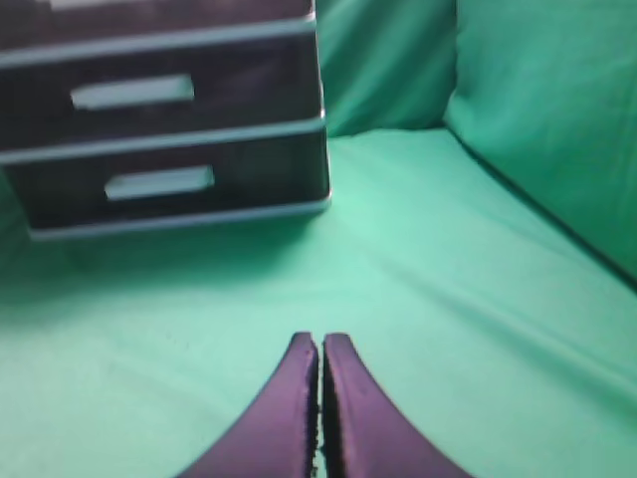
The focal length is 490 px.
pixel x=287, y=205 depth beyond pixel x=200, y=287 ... 9.0 centimetres.
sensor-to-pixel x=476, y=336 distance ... 34.5 centimetres.
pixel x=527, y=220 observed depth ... 46.8 centimetres.
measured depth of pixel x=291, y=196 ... 51.2 centimetres.
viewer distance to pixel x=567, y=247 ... 42.4 centimetres.
